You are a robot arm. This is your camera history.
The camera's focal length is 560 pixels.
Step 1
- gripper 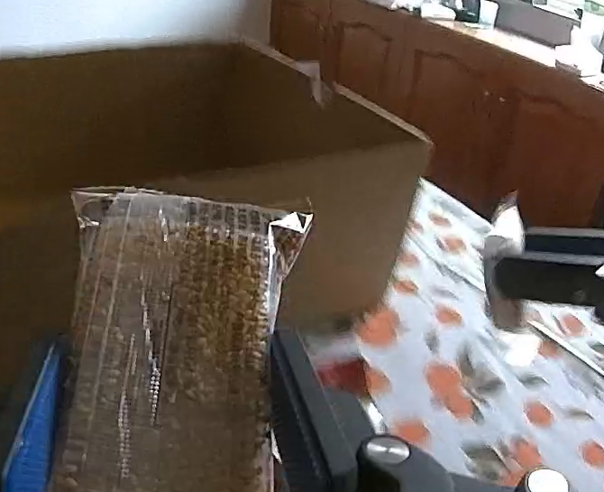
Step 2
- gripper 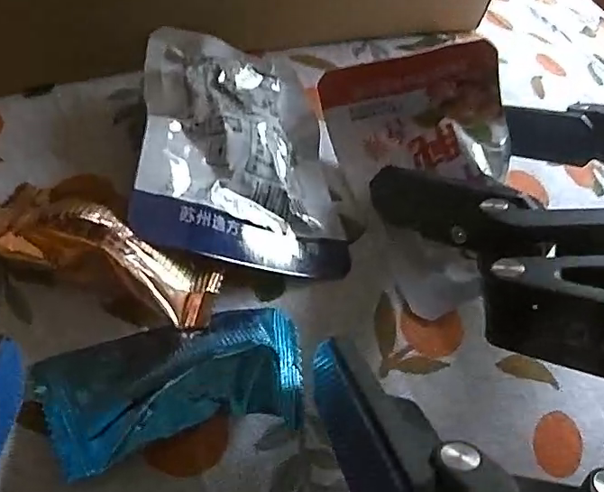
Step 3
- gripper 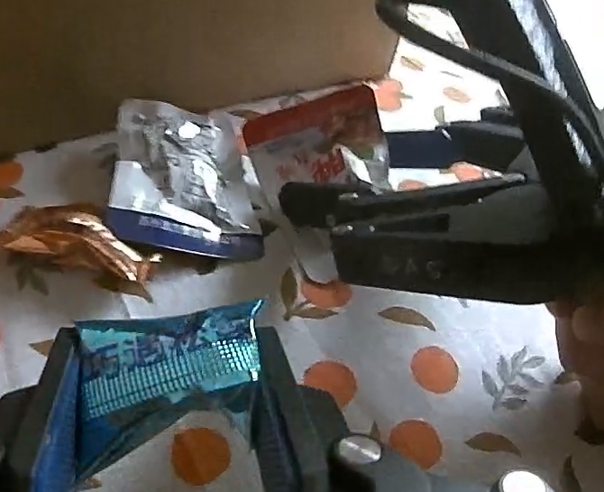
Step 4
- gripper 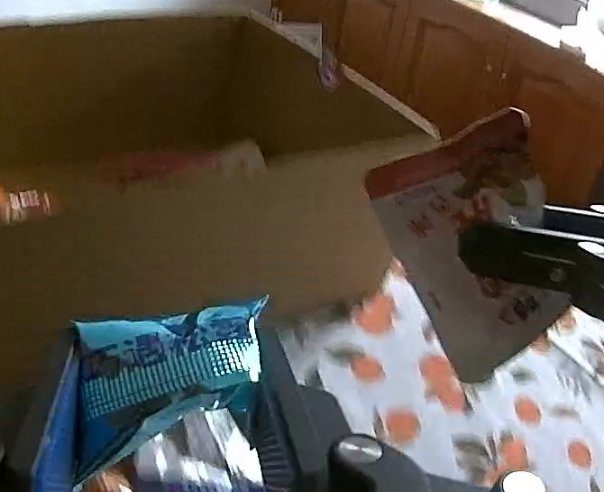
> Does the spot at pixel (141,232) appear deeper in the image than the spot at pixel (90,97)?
no
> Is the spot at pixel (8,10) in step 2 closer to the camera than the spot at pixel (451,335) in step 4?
yes
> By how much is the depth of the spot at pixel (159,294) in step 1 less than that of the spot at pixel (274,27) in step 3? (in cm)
15.5 cm
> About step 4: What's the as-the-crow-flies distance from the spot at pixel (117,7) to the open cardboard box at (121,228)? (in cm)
197.3 cm
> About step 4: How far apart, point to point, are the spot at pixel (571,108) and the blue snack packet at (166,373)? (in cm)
147.6 cm
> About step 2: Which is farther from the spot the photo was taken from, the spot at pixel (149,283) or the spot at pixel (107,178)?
the spot at pixel (107,178)
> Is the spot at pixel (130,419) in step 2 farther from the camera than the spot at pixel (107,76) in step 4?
no
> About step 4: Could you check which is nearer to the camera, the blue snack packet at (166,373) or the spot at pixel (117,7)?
the blue snack packet at (166,373)
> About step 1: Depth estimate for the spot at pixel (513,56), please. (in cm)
140.6 cm
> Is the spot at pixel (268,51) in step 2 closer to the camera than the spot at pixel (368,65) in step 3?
yes
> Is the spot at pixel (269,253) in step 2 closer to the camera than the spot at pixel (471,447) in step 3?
yes
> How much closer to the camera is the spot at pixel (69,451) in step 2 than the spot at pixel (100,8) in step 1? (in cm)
170.3 cm
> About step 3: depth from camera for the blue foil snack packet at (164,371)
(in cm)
10.6 cm
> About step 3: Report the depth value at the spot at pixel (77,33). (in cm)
21.2 cm
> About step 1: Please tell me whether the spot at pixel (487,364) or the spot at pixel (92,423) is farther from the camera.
the spot at pixel (487,364)
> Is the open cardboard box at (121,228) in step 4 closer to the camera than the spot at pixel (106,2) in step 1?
yes
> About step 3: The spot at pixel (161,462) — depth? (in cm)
16.7 cm
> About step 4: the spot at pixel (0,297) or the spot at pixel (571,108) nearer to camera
the spot at pixel (0,297)
